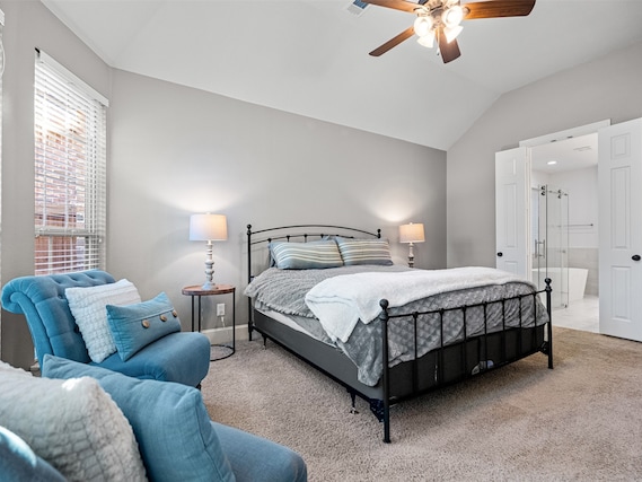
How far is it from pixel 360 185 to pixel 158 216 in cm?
251

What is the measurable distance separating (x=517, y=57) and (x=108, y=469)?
195 inches

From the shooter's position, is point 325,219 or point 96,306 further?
point 325,219

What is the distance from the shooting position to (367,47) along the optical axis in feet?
12.0

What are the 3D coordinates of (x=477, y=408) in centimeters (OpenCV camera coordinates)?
(97, 104, 217)

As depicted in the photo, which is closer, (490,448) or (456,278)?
(490,448)

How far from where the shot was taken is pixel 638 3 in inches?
125

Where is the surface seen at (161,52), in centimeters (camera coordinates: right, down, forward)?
(-141, -167, 309)

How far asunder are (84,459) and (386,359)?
1.49 metres

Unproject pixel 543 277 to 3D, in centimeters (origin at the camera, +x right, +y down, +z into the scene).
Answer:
(357, 58, 560)

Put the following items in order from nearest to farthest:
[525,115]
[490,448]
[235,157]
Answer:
[490,448] → [235,157] → [525,115]

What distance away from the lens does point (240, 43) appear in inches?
127

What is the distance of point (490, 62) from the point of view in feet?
13.5

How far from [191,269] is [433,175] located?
151 inches

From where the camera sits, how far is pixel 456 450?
1.75 m

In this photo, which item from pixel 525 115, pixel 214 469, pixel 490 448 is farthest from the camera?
pixel 525 115

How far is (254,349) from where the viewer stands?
3360 mm

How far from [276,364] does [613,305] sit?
3.55 metres

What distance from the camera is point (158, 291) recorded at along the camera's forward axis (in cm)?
328

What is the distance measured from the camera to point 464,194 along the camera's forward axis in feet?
17.4

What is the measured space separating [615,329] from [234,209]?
4212 millimetres

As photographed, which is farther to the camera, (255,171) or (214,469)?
(255,171)

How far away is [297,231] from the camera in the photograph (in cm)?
412
